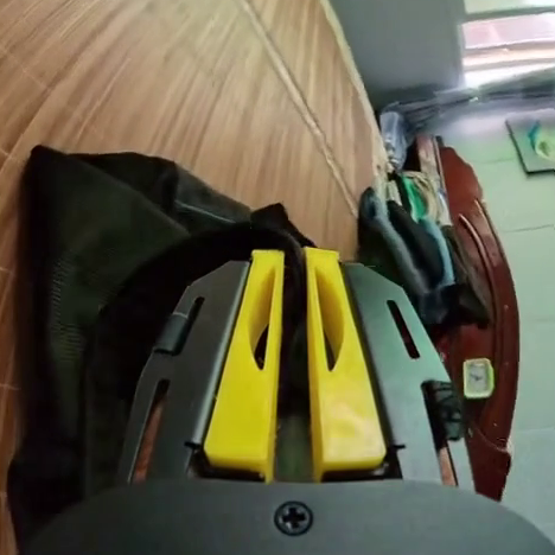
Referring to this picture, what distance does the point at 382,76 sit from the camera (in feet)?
6.43

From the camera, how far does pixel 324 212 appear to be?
74.7cm

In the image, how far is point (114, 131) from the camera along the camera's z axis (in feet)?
0.83

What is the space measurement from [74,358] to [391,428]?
19.1cm

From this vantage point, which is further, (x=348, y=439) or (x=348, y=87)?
(x=348, y=87)

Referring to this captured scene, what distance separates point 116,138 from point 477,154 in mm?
2402

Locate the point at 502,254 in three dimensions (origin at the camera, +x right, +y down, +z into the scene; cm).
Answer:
(125.5, -11.6, 161.8)

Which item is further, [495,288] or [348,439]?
[495,288]

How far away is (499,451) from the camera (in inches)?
48.90

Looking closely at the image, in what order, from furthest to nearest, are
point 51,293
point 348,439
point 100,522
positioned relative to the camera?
point 51,293
point 348,439
point 100,522

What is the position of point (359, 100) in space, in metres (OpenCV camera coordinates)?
(0.366, -0.789, 1.341)

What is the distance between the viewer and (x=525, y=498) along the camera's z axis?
1.14 meters

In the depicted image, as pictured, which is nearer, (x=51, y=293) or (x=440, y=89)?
(x=51, y=293)

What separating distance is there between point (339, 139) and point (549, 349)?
1.51 meters

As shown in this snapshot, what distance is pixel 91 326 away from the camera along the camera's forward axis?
0.20 m

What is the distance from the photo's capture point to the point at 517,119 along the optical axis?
6.097 feet

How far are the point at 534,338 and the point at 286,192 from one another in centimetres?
164.5

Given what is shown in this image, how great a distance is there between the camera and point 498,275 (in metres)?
1.56

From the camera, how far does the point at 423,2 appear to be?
1393 mm

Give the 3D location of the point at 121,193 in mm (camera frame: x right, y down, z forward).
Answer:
(-118, -61, 232)

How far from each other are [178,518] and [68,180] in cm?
21.4

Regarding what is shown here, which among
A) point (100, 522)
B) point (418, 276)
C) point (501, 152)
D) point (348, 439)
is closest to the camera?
point (100, 522)

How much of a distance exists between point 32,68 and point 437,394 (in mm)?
304
